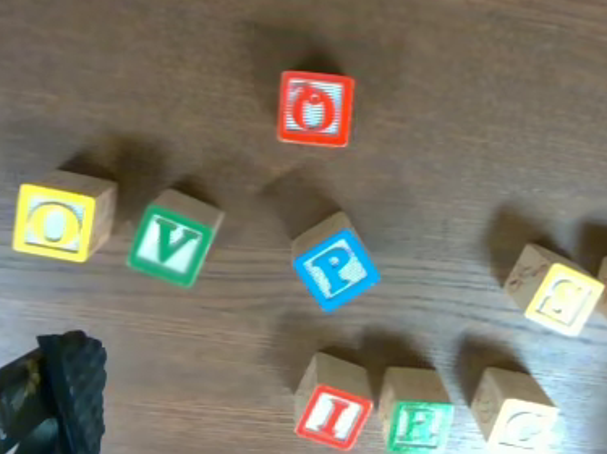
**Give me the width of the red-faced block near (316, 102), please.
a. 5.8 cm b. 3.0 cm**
b. 3.0 cm

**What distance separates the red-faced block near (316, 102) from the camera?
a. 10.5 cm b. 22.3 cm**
b. 22.3 cm

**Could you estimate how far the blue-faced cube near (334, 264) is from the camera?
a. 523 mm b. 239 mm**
b. 239 mm

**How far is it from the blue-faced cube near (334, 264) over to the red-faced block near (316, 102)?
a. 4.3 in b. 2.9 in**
b. 2.9 in

